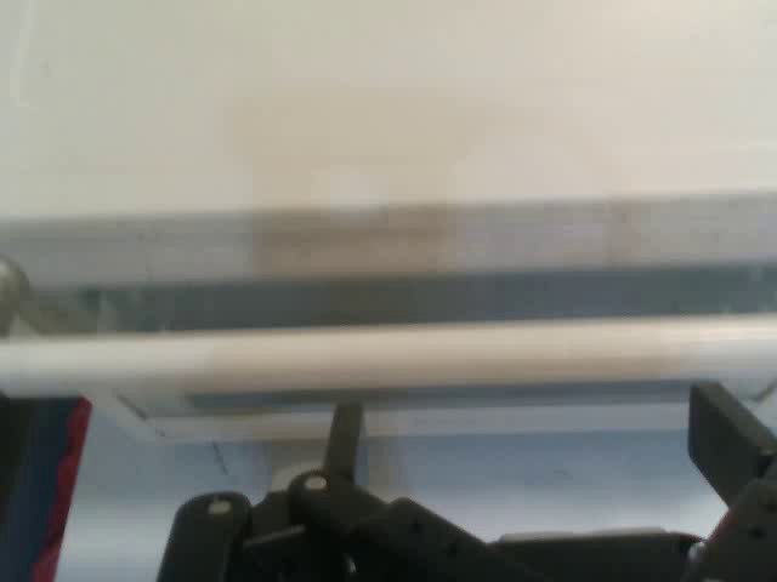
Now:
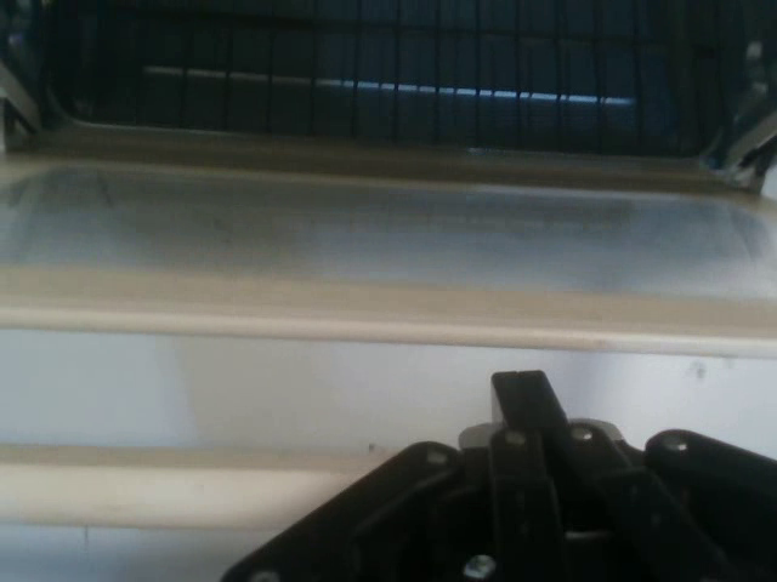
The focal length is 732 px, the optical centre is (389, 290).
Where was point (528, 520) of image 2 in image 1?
on the gripper
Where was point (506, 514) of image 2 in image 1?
on the gripper
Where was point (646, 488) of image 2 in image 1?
on the gripper
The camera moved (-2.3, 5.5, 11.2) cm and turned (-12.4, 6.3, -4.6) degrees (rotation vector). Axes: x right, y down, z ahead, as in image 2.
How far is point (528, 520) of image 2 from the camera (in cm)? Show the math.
Match in image 1: it moves with the camera, so can't triangulate
Depth by eye ≈ 10.4 cm
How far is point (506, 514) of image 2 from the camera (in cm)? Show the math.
Match in image 1: it moves with the camera, so can't triangulate
Depth by eye ≈ 10.6 cm
